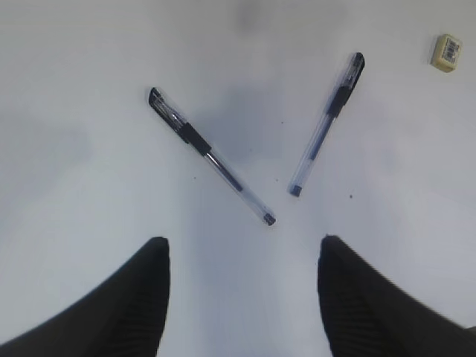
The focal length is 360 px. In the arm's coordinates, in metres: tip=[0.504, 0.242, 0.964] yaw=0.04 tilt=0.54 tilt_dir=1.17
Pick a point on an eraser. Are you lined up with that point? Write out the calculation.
Eraser: pixel (446, 51)
Where the gripper would land: (185, 229)
Error right in the image ~ 0.249 m
Error up in the image ~ 0.172 m
Image right, in the arm's axes = (cos(yaw), sin(yaw)) = (cos(0.04), sin(0.04)) = (0.999, 0.040)
Image up, in the arm's axes = (-sin(yaw), cos(yaw)) = (-0.040, 0.999)
Move = error right * image right + error up * image up = 0.249 * (0.999, 0.040) + 0.172 * (-0.040, 0.999) = (0.242, 0.182) m
Goal = tip + move = (0.504, 0.242) + (0.242, 0.182) = (0.746, 0.424) m
Length of the move = sqrt(0.242**2 + 0.182**2) = 0.303 m
Lined up (within 0.02 m)? 0.303 >= 0.02, so no
